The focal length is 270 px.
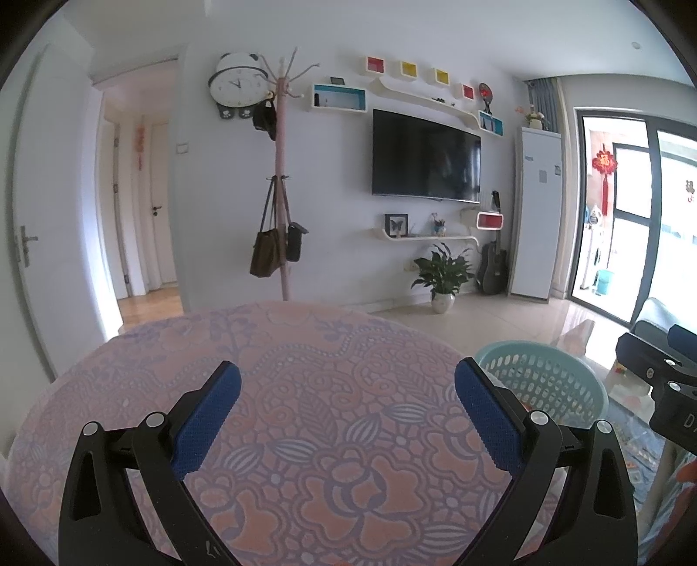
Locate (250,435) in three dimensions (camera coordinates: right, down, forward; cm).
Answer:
(-8.1, 12.2, 18.9)

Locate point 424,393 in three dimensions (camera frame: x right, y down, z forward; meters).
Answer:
(0.073, 0.100, 0.234)

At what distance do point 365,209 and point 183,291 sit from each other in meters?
1.38

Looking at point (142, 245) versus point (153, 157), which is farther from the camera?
point (142, 245)

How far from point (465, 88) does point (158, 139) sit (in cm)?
326.5

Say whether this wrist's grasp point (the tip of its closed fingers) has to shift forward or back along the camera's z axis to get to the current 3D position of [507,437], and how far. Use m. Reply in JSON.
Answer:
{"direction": "back", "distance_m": 0.069}

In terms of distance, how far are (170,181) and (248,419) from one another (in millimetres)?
1701

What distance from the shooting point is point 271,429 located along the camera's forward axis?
197 mm

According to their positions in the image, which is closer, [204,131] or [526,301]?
[204,131]

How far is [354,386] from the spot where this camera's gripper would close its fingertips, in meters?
0.13

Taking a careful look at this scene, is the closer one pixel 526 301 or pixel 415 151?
pixel 415 151

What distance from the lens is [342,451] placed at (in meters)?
0.18

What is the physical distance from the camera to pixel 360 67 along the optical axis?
4.723 ft

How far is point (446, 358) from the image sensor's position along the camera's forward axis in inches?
11.20

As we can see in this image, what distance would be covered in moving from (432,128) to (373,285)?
4.399 feet

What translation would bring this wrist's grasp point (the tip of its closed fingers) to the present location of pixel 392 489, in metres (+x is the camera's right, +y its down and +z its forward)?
(0.031, 0.103, 0.014)

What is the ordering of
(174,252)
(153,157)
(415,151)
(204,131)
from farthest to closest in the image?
(153,157) → (415,151) → (174,252) → (204,131)

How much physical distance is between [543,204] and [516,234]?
431 mm

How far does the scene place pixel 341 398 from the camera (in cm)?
23.4

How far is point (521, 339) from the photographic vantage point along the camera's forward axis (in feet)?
5.39

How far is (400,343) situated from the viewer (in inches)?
12.49

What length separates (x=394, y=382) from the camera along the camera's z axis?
0.829 feet

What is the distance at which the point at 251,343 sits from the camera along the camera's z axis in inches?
12.53

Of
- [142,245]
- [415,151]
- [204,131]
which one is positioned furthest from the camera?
[142,245]

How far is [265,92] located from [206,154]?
542 millimetres

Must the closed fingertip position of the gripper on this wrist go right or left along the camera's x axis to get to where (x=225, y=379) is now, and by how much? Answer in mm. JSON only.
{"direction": "left", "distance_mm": 47}

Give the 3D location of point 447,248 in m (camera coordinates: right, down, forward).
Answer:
(0.836, -0.336, 2.137)
